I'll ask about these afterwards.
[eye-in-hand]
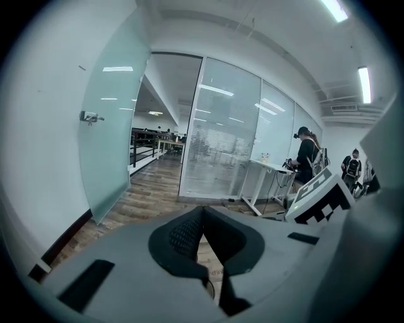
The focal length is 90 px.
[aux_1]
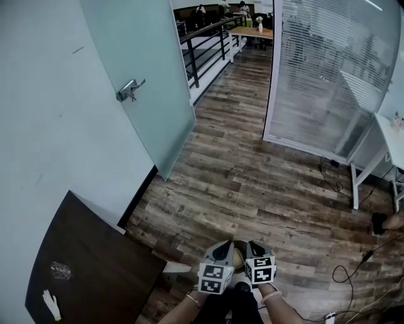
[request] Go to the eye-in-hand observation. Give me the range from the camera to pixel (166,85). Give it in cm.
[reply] About 293 cm.
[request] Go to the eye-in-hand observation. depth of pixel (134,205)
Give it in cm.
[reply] About 111 cm.
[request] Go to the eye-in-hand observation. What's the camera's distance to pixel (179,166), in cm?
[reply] About 357 cm.
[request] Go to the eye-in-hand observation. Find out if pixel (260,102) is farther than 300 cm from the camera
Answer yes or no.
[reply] No.
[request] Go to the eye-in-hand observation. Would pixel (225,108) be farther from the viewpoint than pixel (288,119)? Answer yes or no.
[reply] No.
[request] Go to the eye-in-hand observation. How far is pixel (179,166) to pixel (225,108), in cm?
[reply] About 267 cm.
